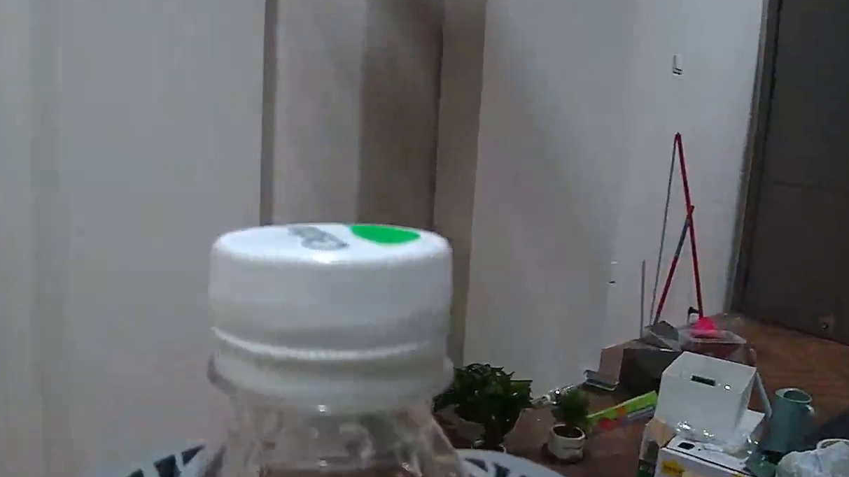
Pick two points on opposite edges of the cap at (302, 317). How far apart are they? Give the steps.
Real size ≈ 3.3 cm
Edge pixels: (208, 316), (451, 321)
Apparent size = √((451 - 208)² + (321 - 316)²) = 243 px
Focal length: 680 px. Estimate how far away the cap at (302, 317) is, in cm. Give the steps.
Depth = focal length · real size / apparent size = 680 · 3.3 / 243 = 9.2 cm
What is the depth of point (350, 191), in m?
2.13
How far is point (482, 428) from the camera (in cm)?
215.5
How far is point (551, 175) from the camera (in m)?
2.42
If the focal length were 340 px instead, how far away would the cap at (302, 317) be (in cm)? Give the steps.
Depth = focal length · real size / apparent size = 340 · 3.3 / 243 = 4.6 cm
